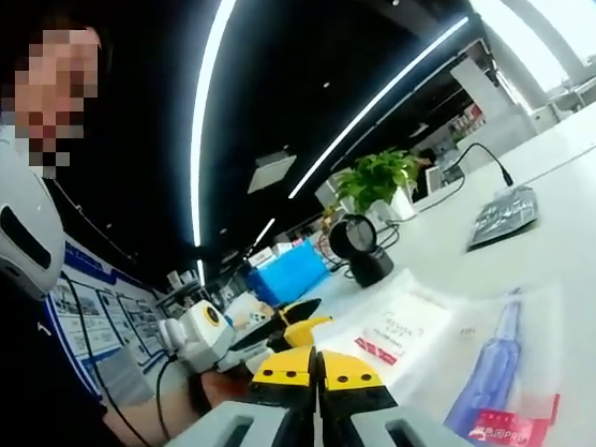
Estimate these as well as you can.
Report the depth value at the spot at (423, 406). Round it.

Depth: 0.09 meters.

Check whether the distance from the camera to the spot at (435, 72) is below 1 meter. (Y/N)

N

